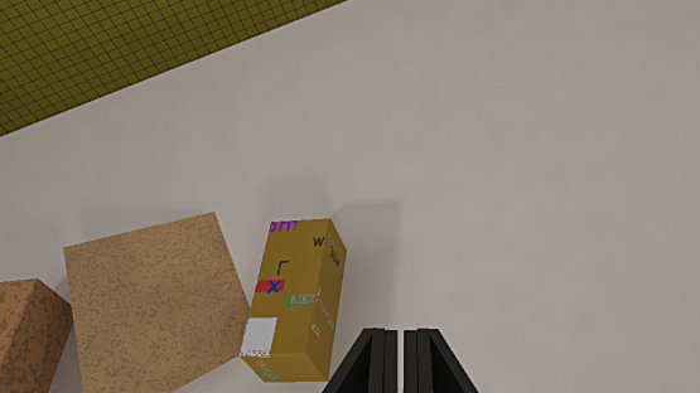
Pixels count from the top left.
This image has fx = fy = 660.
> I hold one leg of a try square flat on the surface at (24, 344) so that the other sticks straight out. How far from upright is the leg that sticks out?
approx. 90°
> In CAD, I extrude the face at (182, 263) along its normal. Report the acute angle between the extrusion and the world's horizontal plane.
approx. 69°
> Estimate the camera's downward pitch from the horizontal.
approx. 50°
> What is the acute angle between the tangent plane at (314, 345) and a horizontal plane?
approx. 89°
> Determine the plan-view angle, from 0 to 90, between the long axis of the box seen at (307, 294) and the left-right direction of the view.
approx. 83°
